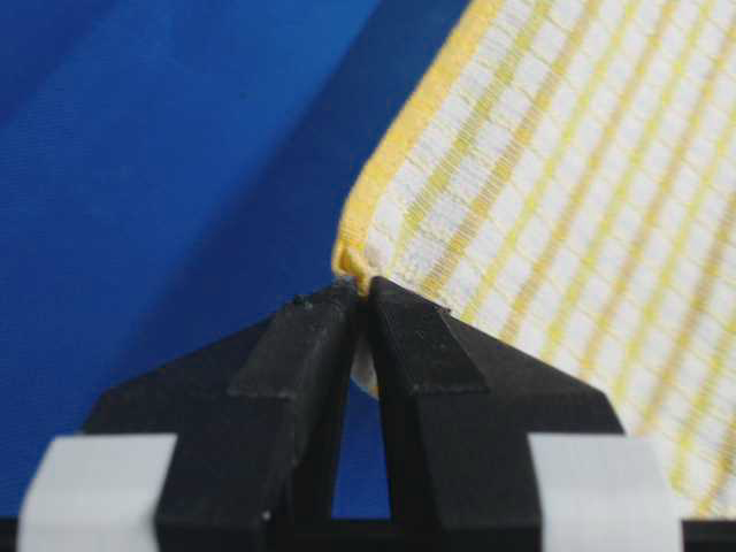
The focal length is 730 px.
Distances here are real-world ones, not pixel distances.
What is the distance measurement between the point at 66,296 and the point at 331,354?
0.126 metres

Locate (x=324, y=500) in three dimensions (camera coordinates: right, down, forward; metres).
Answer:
(-0.005, 0.039, 0.125)

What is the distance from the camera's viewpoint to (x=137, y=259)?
8.78 inches

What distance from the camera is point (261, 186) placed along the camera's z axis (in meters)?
0.231

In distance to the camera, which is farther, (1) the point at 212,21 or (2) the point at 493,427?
(1) the point at 212,21

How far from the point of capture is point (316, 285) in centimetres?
22.1

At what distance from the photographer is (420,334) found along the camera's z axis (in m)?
0.119

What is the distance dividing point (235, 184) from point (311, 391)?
14.1 centimetres

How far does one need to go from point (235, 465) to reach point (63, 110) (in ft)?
0.631

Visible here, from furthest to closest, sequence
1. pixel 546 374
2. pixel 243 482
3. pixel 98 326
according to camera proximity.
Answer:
1. pixel 98 326
2. pixel 546 374
3. pixel 243 482

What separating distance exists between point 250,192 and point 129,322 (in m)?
0.054

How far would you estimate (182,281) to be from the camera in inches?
8.70

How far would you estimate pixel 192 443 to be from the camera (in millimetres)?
80

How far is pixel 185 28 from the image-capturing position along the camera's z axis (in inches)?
9.76

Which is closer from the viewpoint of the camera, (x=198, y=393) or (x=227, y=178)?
(x=198, y=393)

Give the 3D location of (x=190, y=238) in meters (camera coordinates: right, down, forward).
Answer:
(-0.051, -0.010, 0.226)

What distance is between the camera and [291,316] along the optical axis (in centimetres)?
13.1

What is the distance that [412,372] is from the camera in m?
0.101

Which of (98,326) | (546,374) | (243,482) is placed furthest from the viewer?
(98,326)

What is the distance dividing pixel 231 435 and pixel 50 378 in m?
0.144

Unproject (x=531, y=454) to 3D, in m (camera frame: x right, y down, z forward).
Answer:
(0.019, 0.019, 0.077)

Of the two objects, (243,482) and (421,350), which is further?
(421,350)
